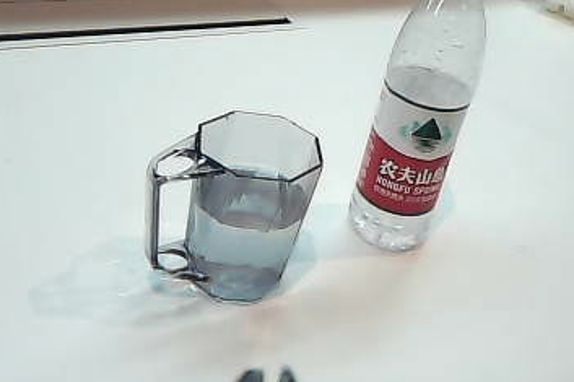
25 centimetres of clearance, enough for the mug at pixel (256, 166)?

Yep.

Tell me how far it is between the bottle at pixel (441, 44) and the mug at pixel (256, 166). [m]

Around 0.148 metres.

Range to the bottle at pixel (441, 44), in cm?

Its depth is about 49.7 centimetres.

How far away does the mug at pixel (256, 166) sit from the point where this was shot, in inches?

Somewhere near 19.0 inches.

